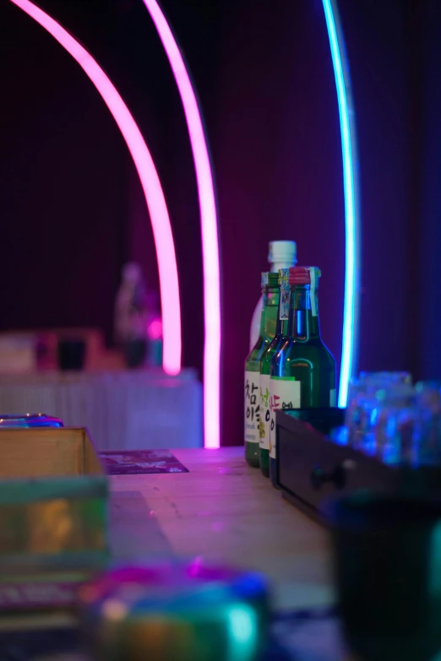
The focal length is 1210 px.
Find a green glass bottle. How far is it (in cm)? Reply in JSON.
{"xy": [302, 356], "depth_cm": 116.8}
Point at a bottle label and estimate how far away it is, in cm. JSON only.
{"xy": [281, 402], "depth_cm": 115.5}
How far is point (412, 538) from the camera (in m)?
0.81
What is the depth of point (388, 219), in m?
1.43
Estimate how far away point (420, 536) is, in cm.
81.0
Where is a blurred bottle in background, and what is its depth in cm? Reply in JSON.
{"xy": [275, 262], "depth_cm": 126.9}
